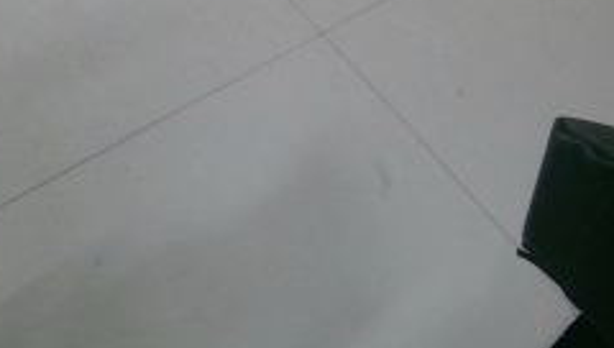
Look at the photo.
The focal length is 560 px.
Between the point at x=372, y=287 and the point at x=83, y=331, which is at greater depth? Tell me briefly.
The point at x=372, y=287, by depth.
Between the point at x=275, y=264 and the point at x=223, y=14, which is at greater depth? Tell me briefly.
The point at x=223, y=14, by depth.
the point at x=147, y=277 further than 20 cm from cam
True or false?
false
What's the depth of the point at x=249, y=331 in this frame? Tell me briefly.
About 13.0 cm from the camera.
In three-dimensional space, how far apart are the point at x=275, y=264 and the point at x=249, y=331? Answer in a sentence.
My estimate is 1.8 cm.
